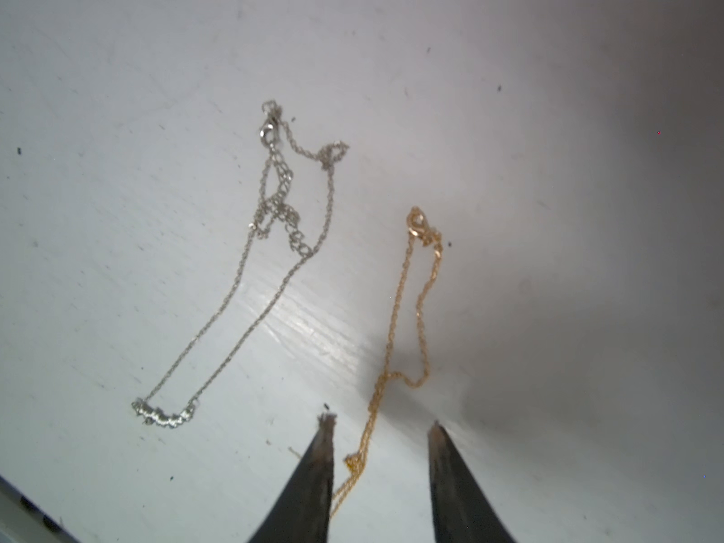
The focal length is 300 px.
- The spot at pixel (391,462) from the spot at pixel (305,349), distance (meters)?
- Somewhere around 0.05 m.
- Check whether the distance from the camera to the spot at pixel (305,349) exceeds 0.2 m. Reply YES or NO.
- NO
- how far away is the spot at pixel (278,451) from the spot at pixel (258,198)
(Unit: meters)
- Roughly 0.10 m.
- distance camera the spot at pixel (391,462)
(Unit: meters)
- That's 0.12 m.
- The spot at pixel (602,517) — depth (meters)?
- Looks like 0.10 m.
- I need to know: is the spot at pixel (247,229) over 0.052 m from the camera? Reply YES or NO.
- YES
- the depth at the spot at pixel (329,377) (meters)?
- Its depth is about 0.12 m.
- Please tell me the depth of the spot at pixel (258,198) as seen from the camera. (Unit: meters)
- The camera is 0.12 m from the spot at pixel (258,198).
